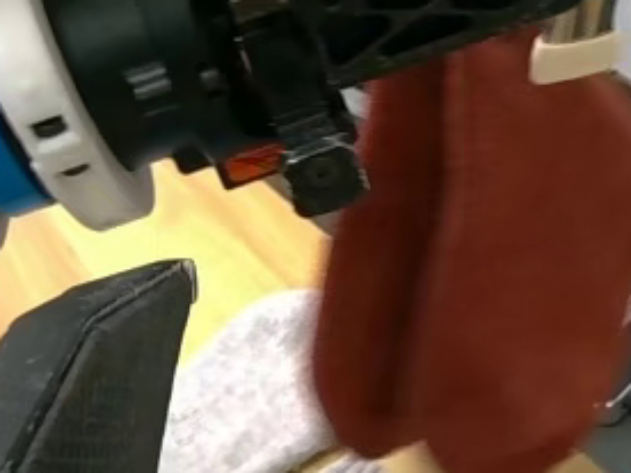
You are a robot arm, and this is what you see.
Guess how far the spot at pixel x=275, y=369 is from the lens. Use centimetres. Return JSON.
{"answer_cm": 40.0}

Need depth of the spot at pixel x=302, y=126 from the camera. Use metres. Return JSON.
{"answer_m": 0.163}

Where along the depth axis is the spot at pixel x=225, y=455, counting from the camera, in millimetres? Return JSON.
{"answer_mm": 375}

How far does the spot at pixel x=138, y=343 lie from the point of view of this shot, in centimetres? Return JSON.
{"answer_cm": 9.2}

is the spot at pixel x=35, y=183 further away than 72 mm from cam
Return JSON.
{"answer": true}

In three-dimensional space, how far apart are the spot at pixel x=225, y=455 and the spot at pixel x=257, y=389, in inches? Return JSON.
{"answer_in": 1.3}

